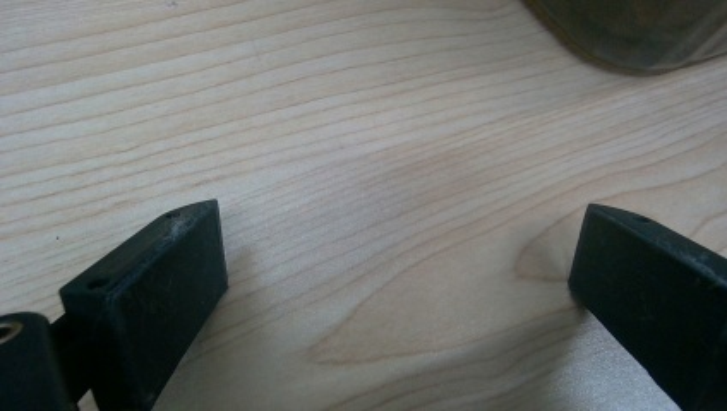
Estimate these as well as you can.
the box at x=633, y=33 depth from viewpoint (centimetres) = 12.5
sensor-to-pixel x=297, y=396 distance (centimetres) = 8.7
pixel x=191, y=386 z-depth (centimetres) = 8.8
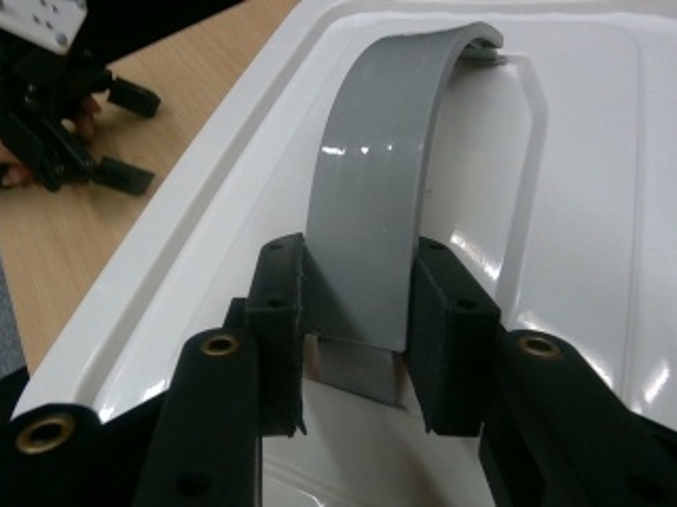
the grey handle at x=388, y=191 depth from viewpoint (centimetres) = 10.2
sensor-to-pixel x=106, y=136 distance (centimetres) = 39.4
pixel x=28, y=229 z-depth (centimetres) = 33.9
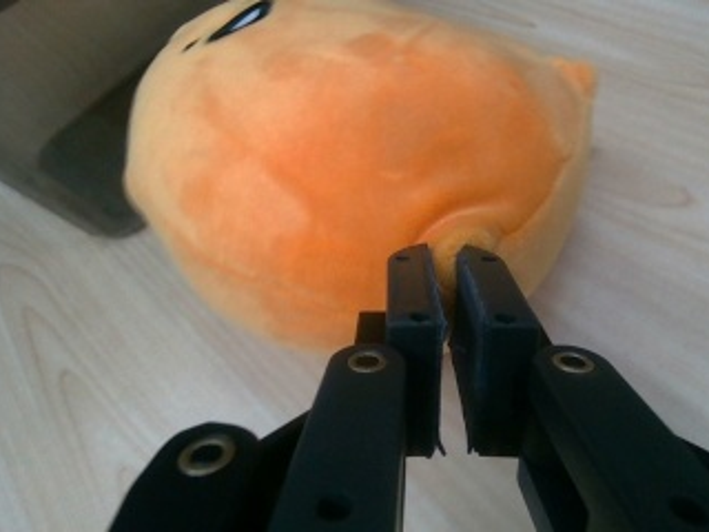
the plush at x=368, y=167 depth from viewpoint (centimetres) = 12.5
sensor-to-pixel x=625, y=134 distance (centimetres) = 20.0
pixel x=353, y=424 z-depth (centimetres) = 6.2
